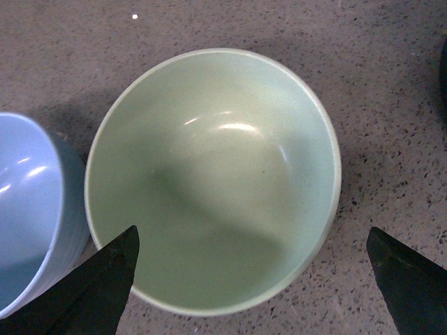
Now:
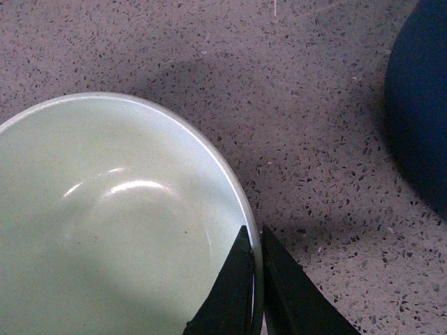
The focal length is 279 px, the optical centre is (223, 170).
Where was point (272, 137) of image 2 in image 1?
[336, 100]
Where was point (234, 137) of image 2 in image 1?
hidden
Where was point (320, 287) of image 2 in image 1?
[370, 220]
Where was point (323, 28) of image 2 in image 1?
[387, 12]
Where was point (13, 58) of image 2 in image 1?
[126, 34]
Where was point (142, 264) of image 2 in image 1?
[223, 193]
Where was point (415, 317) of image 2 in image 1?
out of view
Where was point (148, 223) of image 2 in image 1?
[231, 161]
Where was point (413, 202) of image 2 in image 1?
out of view
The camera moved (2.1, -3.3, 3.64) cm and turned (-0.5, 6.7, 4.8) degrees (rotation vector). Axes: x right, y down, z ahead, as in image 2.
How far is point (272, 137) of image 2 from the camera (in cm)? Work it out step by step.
Same point in image 1: (336, 100)
Lens distortion: small
With the camera's turn undone = (336, 100) rotated by (0.5, -6.7, -4.8) degrees = (294, 93)
Shift in y = 93 - 137 = -44 px
Pixels from centre = 93 - 170 = -77 px
Depth = (focal length * move down - pixels from centre * move ahead) / shift = (279 * (-3.3) - (-77) * 3.64) / (-44) = (-920.7 - (-280.28)) / (-44) = -640.42 / (-44) = 14.6 cm
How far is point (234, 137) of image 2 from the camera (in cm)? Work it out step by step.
Same point in image 1: hidden, so can't triangulate
Depth by eye ≈ 14.4 cm
